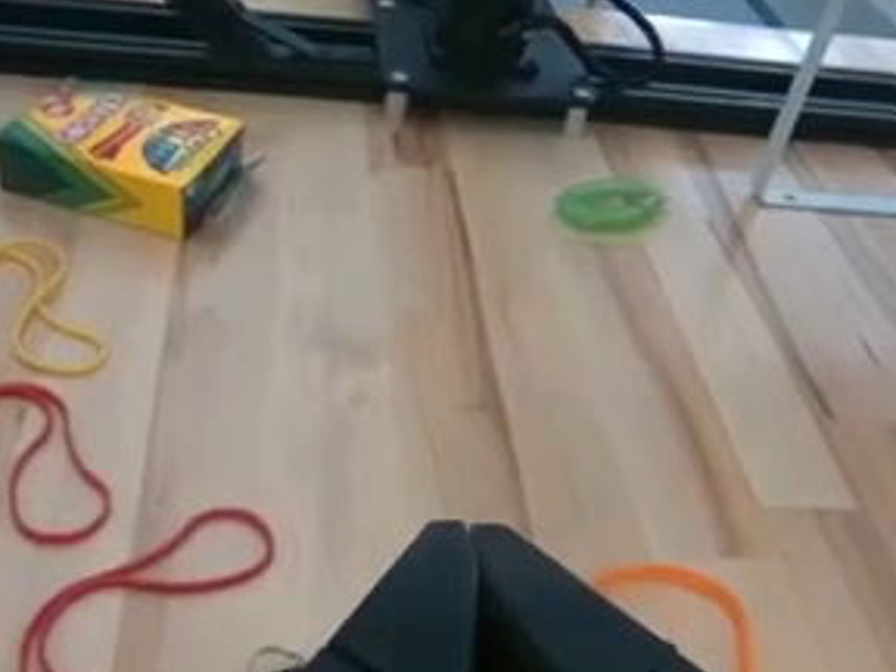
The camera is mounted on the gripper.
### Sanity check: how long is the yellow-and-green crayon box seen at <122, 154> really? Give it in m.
0.106 m.

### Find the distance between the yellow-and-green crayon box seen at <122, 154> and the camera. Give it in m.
0.467 m.

